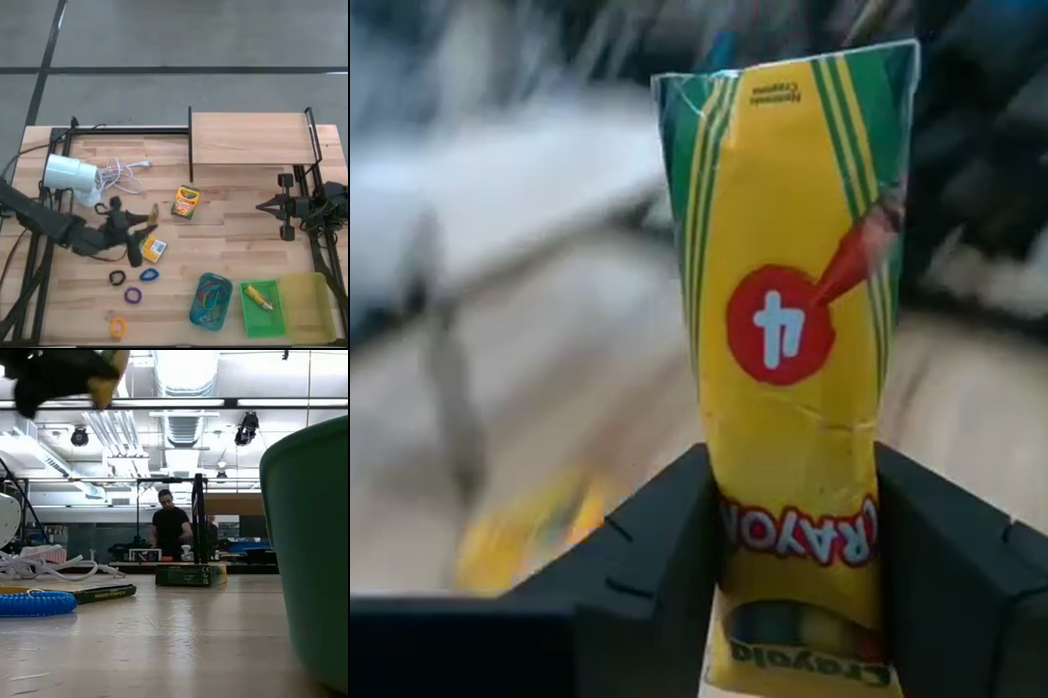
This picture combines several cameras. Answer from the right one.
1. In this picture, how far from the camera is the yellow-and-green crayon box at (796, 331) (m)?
Close to 0.082 m.
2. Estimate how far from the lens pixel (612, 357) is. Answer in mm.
I'd say 524 mm.
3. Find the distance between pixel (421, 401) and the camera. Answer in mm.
Roughly 460 mm.
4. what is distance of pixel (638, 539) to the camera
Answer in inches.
2.7 in from the camera.
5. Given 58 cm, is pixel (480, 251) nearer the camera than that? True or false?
true
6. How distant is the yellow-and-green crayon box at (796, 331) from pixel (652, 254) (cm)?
Straight line: 63.1 cm.
